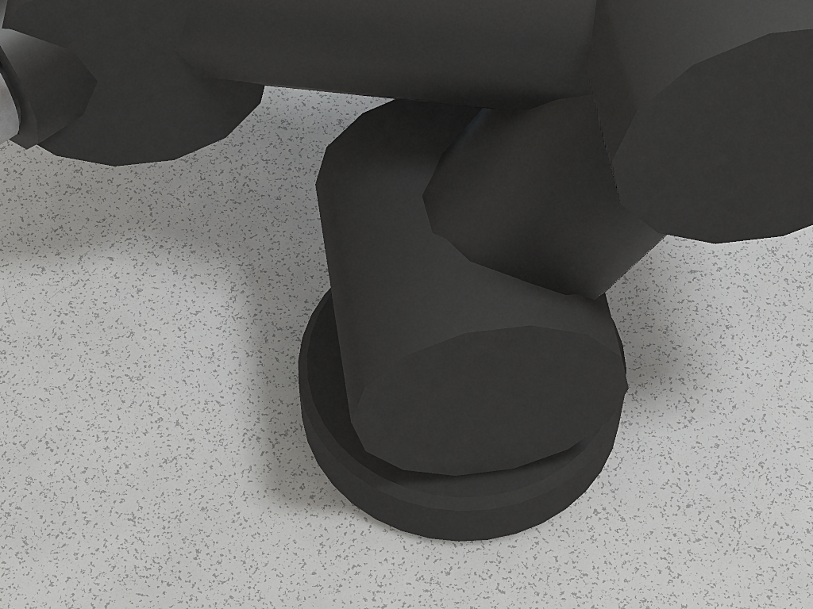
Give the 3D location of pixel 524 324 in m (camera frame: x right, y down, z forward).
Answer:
(0.042, 0.007, 0.633)

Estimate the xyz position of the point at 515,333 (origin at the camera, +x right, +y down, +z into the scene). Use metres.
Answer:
(0.039, 0.010, 0.636)

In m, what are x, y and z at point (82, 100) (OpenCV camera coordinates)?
(-0.122, -0.077, 0.669)

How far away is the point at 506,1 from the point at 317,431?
225 mm

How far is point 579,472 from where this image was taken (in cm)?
72.9

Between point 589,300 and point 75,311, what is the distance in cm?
26.6

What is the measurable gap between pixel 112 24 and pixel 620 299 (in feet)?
0.933

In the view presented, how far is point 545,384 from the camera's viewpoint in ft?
2.190

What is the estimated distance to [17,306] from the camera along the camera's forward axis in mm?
812

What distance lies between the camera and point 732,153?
0.567 metres

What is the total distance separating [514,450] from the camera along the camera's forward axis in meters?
0.706

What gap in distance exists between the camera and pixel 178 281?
0.820 meters

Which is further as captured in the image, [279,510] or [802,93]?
[279,510]

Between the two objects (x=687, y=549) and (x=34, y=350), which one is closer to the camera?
(x=687, y=549)

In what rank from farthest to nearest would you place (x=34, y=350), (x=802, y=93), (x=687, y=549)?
(x=34, y=350) > (x=687, y=549) > (x=802, y=93)

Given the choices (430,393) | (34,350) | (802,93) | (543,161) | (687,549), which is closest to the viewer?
(802,93)

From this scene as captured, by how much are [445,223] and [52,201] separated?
0.266 metres

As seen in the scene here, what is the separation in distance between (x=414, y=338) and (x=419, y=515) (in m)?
0.115

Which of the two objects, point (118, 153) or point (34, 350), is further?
point (34, 350)

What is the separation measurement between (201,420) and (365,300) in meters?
0.145

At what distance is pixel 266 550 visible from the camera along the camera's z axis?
29.21 inches

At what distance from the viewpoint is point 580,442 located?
73.1 cm

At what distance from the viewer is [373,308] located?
25.98 inches
